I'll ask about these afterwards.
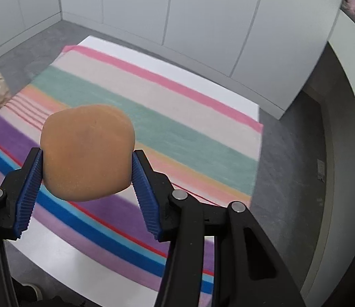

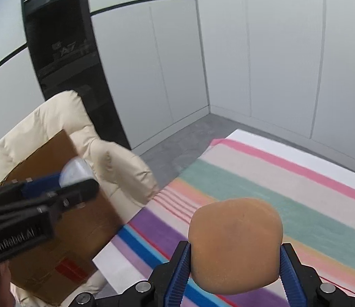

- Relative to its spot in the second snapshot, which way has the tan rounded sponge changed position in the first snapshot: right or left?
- left
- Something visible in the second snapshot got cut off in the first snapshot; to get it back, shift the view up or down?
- up
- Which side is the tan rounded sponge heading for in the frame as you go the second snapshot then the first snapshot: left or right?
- left
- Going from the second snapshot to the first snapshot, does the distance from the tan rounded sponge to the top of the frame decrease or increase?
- decrease
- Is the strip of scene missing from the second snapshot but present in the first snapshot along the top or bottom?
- bottom
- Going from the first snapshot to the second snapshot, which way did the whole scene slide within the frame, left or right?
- right
